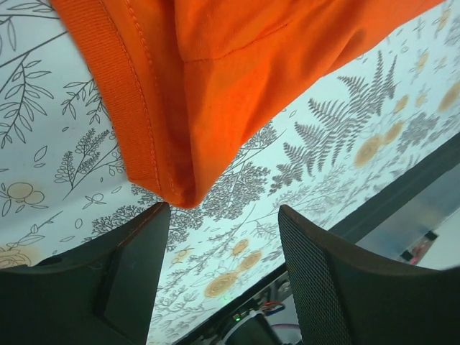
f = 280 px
How far the fingers are from the fabric at [192, 75]? Measure in cm. Tell me briefly.
Answer:
Estimated at 7 cm.
